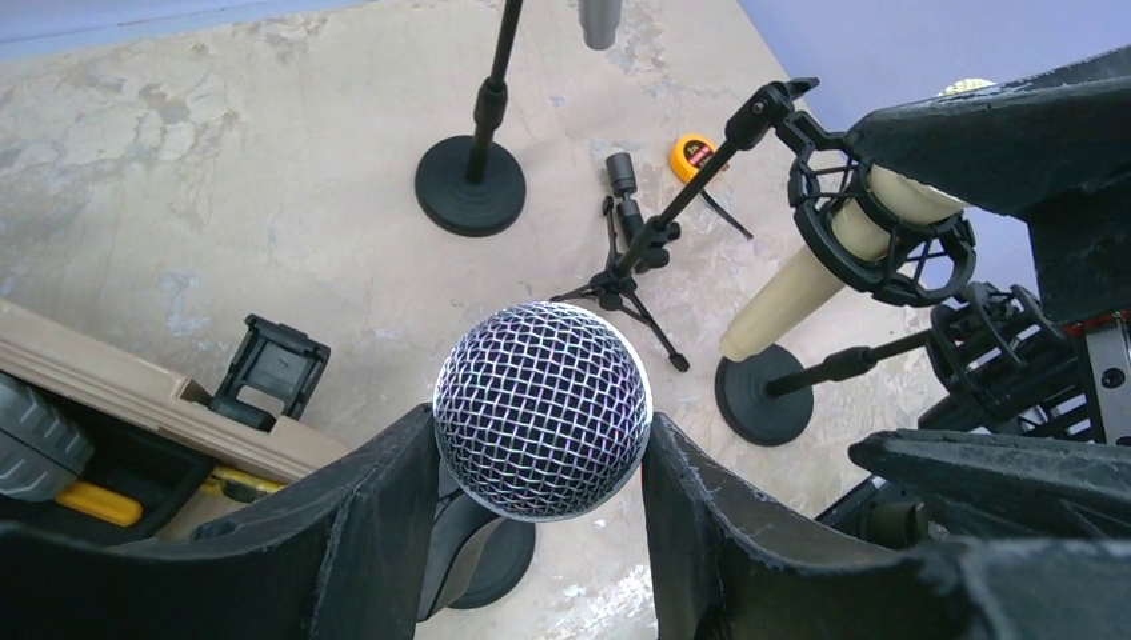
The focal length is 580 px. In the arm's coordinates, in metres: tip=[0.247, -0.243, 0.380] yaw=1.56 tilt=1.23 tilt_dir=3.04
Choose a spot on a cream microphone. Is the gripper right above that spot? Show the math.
Cream microphone: at (803, 287)
Going straight down, the gripper lands at: (543, 419)
Offset right in the picture ≈ 0.176 m
Offset up in the picture ≈ 0.110 m
Picture right, in the arm's axes = (cos(yaw), sin(yaw)) = (cos(1.56), sin(1.56)) = (0.011, 1.000)
Picture up, in the arm's axes = (-sin(yaw), cos(yaw)) = (-1.000, 0.011)
Move = offset right × picture right + offset up × picture up = 0.176 × (0.011, 1.000) + 0.110 × (-1.000, 0.011) = (-0.108, 0.177) m
New position = tip + move = (0.247, -0.243) + (-0.108, 0.177) = (0.139, -0.066) m
Length of the move = √((-0.108)² + 0.177²) = 0.207 m
Lined up (within 0.02 m)? 0.207 ≥ 0.02, so no
